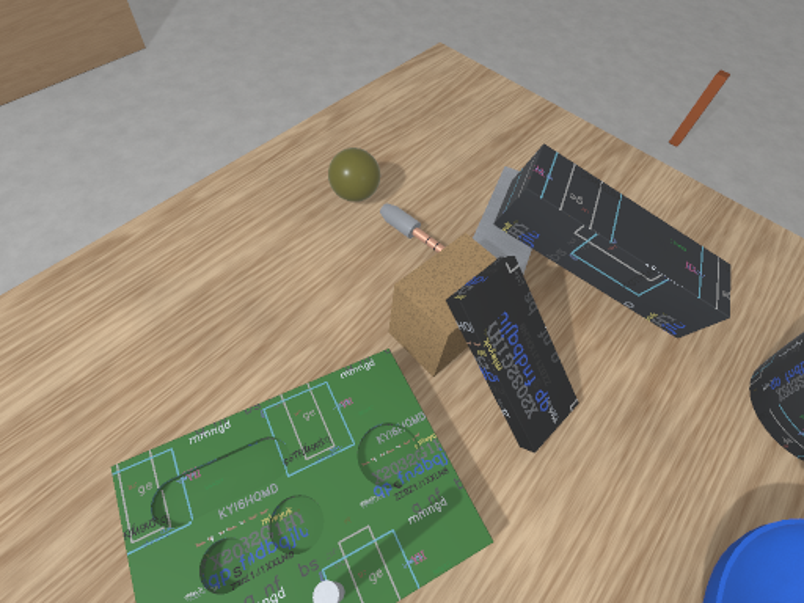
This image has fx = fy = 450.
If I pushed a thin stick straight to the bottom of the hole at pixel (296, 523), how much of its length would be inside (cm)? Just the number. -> 0.5
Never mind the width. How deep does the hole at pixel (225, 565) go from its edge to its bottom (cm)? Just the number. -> 0.8
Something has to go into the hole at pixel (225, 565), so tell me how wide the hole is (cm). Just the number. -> 2.1
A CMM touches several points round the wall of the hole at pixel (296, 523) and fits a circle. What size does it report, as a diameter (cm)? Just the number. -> 2.5
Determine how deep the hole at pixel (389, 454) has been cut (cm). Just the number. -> 0.5
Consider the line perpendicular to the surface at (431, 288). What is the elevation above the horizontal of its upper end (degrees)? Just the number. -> 90
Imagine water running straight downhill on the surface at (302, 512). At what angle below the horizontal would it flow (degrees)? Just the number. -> 0
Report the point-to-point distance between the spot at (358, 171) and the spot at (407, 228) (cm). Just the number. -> 5.0
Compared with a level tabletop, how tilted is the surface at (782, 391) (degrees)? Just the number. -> 84
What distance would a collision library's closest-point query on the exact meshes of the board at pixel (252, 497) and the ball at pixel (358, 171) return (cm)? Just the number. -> 11.9
